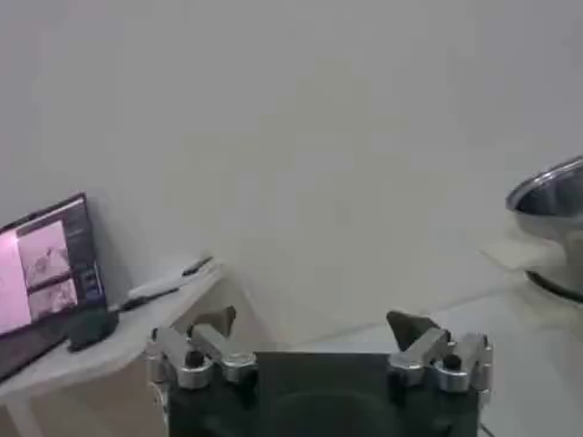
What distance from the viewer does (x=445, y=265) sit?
2.297 feet

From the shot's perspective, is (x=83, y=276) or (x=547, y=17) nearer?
(x=547, y=17)

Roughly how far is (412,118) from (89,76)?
650 millimetres

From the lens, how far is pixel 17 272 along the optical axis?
0.875 meters

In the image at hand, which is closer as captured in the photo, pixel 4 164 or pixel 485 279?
pixel 485 279

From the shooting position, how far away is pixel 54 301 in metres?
0.835

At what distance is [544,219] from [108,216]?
80.9cm

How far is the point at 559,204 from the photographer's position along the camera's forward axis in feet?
1.465

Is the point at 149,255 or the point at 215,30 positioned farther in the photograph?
the point at 149,255

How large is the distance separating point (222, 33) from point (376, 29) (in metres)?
0.279

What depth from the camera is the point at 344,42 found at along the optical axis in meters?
0.668

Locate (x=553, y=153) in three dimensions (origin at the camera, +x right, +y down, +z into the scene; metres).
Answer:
(0.420, -0.104, 0.621)

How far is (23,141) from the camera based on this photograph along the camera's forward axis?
2.865 ft

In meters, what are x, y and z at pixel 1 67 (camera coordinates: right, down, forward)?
(-0.633, -0.331, 0.852)

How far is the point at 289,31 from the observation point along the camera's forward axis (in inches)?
27.08

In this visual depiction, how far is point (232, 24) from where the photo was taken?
2.334ft

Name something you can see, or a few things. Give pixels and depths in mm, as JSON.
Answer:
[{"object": "laptop", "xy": [29, 278], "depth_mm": 864}]

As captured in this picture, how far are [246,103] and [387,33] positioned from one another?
275 millimetres
